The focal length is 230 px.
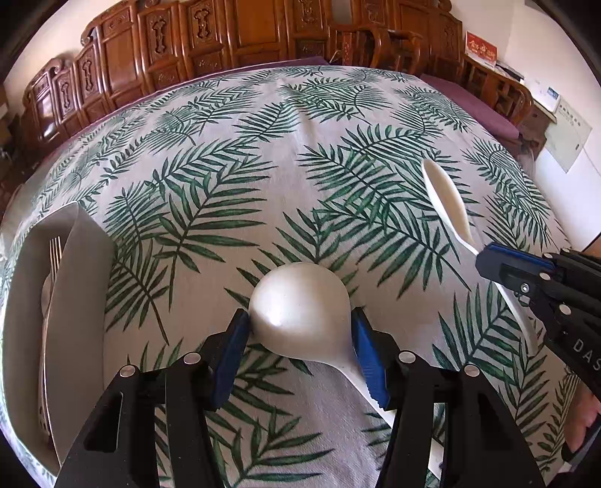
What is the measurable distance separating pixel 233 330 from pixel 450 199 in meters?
0.151

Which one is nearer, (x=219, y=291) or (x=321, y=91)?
(x=219, y=291)

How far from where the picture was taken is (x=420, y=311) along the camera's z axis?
126 millimetres

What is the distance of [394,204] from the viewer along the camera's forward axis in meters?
0.169

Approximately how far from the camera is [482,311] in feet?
0.400

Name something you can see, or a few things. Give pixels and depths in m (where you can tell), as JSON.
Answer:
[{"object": "grey utensil tray", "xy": [79, 285]}, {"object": "fork", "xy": [56, 251]}, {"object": "leaf-print cloth", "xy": [263, 150], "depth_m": 0.206}, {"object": "white ladle-type spoon", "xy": [300, 315], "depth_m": 0.101}, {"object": "flat white spoon", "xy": [446, 202], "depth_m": 0.125}]

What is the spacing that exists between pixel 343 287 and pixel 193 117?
31.0cm

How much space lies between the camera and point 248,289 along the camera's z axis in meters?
0.136

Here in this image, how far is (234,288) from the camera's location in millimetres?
136

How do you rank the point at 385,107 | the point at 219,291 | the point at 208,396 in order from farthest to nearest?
the point at 385,107 → the point at 219,291 → the point at 208,396

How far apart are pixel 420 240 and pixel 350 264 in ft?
0.191

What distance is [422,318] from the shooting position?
0.123 m

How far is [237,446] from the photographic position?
0.292 feet

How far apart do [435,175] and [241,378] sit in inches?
6.76

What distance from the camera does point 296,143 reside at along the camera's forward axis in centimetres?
21.0

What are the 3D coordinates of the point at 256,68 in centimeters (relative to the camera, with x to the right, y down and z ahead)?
(-18.0, -77.5, 71.3)

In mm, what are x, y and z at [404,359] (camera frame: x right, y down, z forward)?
(38, 38, 72)

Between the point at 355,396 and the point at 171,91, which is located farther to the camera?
the point at 171,91
